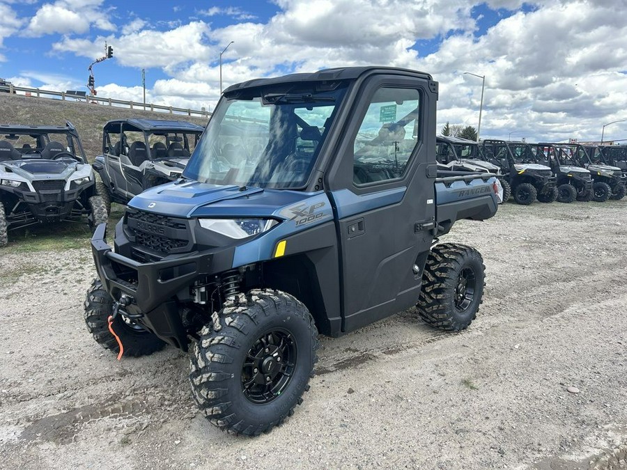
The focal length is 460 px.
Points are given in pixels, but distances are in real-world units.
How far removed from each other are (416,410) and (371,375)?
541 mm

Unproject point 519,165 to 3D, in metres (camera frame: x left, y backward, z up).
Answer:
(-7.34, -16.50, 2.49)

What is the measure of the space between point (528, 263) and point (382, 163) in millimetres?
4857

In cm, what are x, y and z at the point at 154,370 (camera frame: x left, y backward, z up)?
(129, -373, -110)

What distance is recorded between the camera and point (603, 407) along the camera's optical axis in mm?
3297

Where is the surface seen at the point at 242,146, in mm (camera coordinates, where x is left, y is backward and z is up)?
(546, -3535, 676)

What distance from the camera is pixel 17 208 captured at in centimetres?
807

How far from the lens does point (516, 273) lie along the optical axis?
6.75 m

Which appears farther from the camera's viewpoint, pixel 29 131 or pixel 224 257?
pixel 29 131

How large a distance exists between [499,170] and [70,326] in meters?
14.0

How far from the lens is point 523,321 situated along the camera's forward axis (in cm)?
491

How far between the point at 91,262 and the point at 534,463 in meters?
6.39

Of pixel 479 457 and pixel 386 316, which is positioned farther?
pixel 386 316

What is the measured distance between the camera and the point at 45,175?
7973 mm

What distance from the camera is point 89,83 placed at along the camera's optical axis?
50.0 meters

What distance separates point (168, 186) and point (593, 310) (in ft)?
15.8

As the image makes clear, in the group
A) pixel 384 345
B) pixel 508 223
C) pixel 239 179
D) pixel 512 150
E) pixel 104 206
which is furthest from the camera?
pixel 512 150

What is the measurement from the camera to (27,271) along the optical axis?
6.41m

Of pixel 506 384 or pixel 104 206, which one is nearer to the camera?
pixel 506 384

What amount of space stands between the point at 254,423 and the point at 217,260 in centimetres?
103

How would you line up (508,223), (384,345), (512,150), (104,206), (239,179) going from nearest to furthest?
(239,179) < (384,345) < (104,206) < (508,223) < (512,150)

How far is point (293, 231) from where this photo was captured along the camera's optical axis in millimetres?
2928

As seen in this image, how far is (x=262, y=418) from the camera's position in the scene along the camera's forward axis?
2.88 meters
